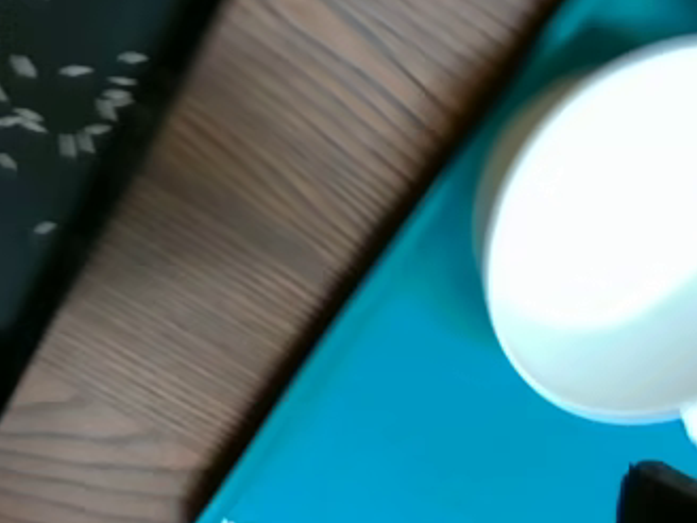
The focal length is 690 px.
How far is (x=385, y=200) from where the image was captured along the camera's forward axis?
0.244 meters

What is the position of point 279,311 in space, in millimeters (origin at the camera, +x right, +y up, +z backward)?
(-26, -18, -251)

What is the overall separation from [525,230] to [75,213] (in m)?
0.155

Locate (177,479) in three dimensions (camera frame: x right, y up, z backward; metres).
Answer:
(-0.068, -0.085, -0.268)

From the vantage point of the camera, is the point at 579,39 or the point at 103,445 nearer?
the point at 579,39

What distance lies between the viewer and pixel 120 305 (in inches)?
9.33

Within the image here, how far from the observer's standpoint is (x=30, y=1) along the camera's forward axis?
0.631ft

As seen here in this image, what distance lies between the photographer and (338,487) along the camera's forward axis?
0.282 metres

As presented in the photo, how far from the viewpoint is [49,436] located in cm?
25.0

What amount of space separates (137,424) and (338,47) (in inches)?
6.09

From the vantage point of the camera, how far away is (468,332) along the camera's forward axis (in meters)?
0.267

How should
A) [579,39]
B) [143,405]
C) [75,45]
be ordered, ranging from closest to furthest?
[75,45] → [579,39] → [143,405]

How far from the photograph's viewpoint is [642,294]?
0.268 m

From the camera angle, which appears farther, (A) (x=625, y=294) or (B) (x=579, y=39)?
(A) (x=625, y=294)

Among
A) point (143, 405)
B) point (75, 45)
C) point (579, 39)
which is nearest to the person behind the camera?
point (75, 45)

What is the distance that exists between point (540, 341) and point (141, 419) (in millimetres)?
149

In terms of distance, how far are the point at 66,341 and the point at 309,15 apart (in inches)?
5.47

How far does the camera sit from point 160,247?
0.233 m

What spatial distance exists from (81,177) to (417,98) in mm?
113

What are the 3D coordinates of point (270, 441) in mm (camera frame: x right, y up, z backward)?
(-30, -67, -260)

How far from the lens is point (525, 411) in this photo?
0.941 ft

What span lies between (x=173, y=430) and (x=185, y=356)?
32mm
